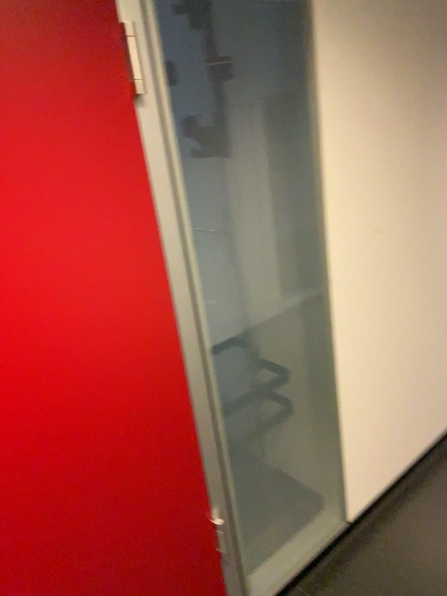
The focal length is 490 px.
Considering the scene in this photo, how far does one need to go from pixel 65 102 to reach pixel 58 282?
31 centimetres

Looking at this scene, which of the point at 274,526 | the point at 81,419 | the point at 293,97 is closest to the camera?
the point at 81,419

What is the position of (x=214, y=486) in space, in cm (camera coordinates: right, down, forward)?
(-2, 51, 128)

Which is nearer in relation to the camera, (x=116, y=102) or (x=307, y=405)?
(x=116, y=102)

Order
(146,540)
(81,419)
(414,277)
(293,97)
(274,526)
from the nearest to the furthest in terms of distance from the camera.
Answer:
(81,419) < (146,540) < (293,97) < (274,526) < (414,277)

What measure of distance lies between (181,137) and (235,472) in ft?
3.64

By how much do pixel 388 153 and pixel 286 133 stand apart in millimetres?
410

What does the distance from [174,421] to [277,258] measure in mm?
692

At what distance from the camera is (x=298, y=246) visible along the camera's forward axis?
4.78ft

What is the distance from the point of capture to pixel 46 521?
96 cm

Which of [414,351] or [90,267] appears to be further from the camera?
[414,351]

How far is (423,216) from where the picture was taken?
176cm

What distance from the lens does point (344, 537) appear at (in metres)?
1.73

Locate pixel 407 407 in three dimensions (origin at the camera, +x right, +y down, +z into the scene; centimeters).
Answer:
(72, 45, 193)

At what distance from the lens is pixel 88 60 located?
87cm

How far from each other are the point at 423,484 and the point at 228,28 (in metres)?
1.77

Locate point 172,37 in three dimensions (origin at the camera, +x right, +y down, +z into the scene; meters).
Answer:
(-0.18, -0.89, 1.72)

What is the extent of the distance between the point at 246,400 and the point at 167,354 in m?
0.34

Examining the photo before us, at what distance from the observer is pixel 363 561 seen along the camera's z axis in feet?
5.36

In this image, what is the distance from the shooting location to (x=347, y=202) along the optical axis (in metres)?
1.44

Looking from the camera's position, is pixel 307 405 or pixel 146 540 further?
pixel 307 405

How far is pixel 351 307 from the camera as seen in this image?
1.55 metres

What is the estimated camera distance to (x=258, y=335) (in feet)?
5.10
